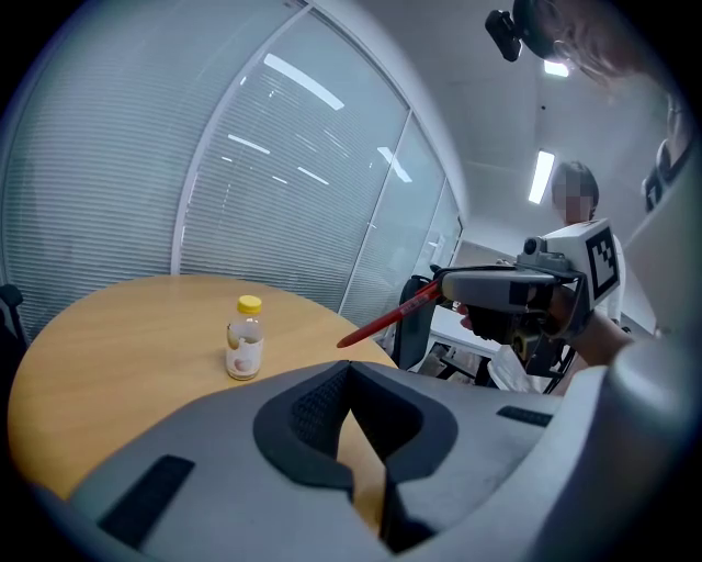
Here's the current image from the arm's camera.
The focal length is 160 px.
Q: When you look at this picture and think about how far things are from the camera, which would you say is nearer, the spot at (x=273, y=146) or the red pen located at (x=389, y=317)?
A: It's the red pen located at (x=389, y=317).
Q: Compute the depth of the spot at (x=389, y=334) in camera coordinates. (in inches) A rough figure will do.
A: Estimated at 90 in.
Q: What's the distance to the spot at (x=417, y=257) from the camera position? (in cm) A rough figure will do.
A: Roughly 203 cm.
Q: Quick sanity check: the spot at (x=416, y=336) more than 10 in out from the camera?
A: yes
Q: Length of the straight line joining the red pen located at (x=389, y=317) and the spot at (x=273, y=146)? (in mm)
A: roughly 922 mm
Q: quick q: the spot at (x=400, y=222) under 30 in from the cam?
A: no
